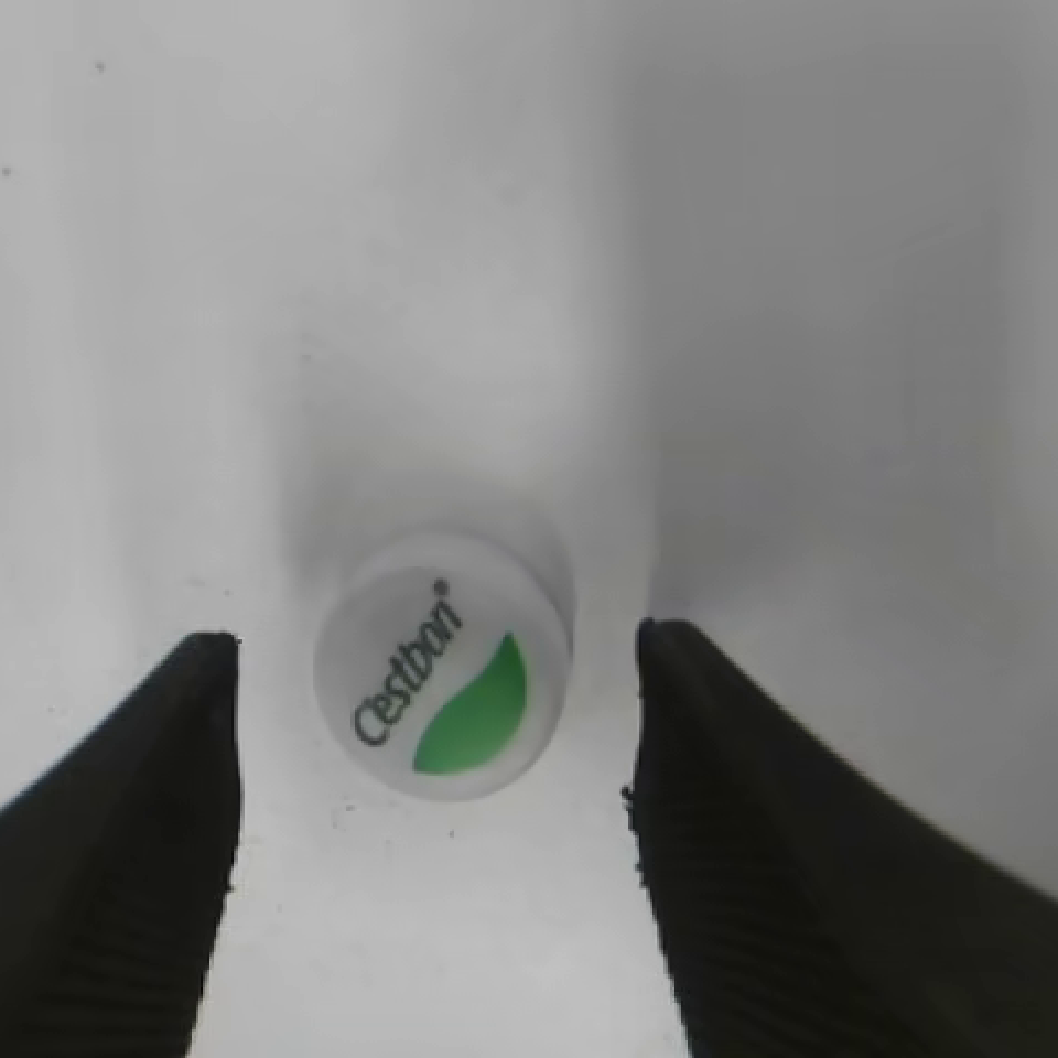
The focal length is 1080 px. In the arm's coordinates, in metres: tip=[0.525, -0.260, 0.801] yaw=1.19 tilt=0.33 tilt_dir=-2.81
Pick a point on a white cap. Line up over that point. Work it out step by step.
White cap: pixel (444, 673)
Going straight down, the gripper lands at: (451, 690)
Error right in the image: about -0.001 m
Error up in the image: about 0.002 m
Image right, in the arm's axes = (cos(yaw), sin(yaw)) = (cos(1.19), sin(1.19)) = (0.372, 0.928)
Image up, in the arm's axes = (-sin(yaw), cos(yaw)) = (-0.928, 0.372)
Move = error right * image right + error up * image up = -0.001 * (0.372, 0.928) + 0.002 * (-0.928, 0.372) = (-0.002, 0.000) m
New position = tip + move = (0.525, -0.260) + (-0.002, 0.000) = (0.523, -0.260) m
Length of the move = sqrt((-0.002)^2 + 0.000^2) = 0.002 m
Lined up to begin with (within 0.02 m)? 0.002 < 0.02, so yes
